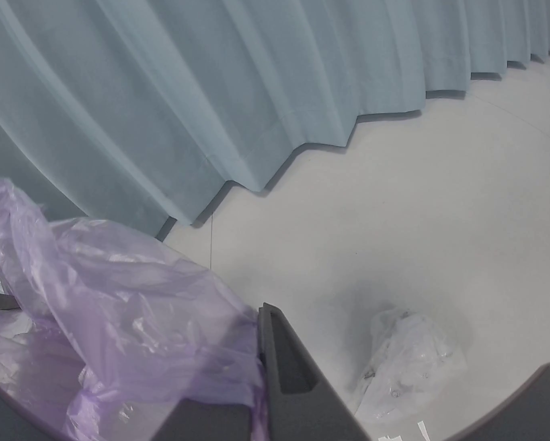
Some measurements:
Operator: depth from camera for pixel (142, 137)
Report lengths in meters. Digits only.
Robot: 0.338
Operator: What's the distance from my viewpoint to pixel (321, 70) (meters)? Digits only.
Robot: 0.298
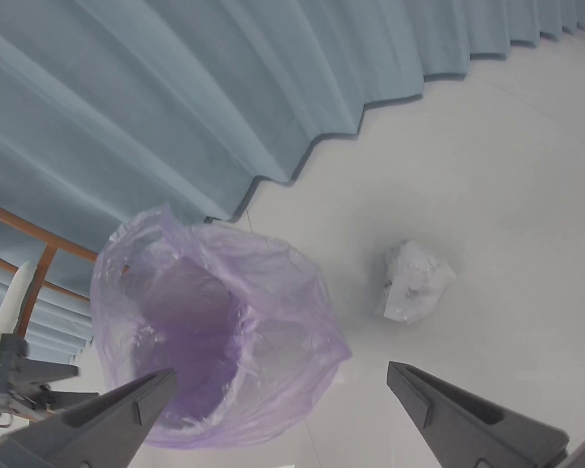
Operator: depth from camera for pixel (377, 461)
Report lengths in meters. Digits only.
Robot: 0.194
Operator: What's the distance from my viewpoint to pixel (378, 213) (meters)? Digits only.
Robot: 0.446
